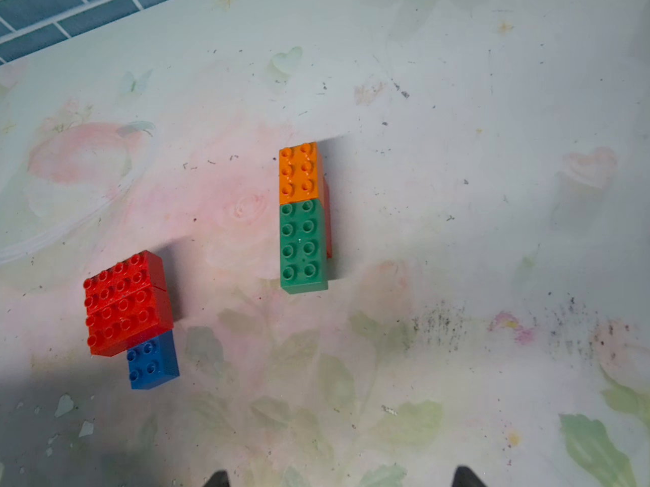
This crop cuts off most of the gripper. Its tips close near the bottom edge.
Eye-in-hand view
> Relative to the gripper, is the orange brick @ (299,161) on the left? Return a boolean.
True
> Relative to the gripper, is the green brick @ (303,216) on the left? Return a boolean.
True
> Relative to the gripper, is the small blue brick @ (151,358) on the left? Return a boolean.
True
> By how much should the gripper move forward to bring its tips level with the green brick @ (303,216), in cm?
19.3 cm
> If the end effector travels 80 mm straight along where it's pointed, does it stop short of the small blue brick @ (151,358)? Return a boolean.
True
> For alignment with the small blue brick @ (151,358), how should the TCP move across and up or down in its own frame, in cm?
Left 15.3 cm / down 8.7 cm
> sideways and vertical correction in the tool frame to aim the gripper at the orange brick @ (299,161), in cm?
Left 2.9 cm / up 5.1 cm
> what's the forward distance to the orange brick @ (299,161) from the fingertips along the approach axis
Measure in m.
0.224 m
